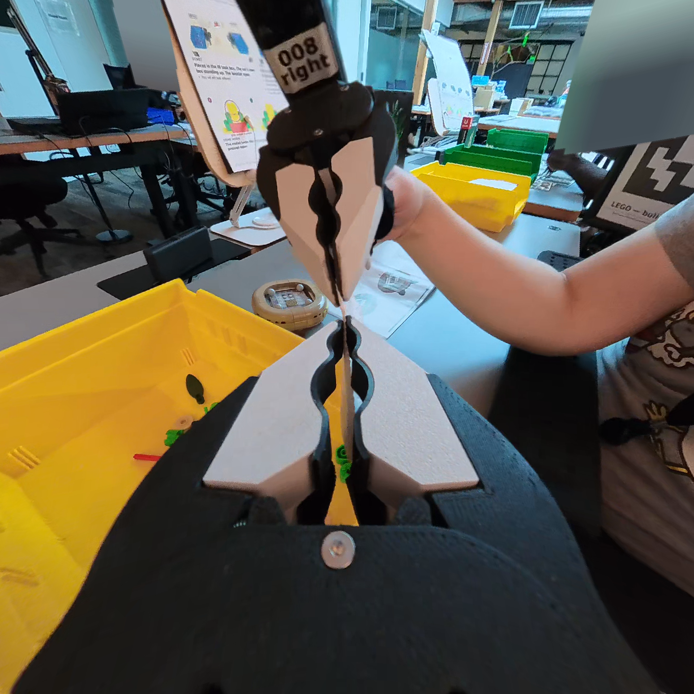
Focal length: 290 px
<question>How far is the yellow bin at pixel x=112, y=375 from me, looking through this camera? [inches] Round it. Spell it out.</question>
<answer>Eleven inches</answer>
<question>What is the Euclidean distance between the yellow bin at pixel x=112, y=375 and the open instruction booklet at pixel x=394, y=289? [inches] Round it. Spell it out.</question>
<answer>Sixteen inches</answer>
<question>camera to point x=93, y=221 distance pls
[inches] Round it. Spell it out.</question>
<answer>Ninety-six inches</answer>
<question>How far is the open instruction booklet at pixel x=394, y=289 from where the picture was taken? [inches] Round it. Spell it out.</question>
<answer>Twenty inches</answer>
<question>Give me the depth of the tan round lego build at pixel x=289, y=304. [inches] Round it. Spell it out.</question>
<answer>Fifteen inches</answer>
